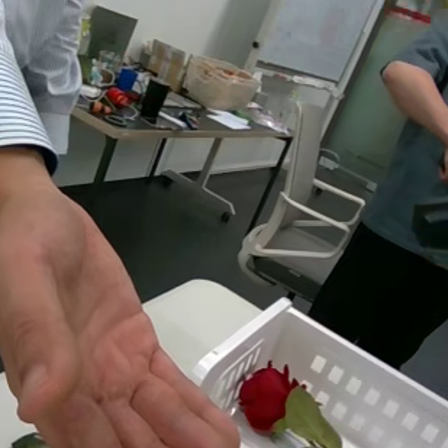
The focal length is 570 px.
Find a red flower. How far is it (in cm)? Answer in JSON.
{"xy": [264, 399], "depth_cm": 64.2}
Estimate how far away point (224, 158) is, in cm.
416.1
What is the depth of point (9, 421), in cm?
55.0
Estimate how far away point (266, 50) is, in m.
3.680
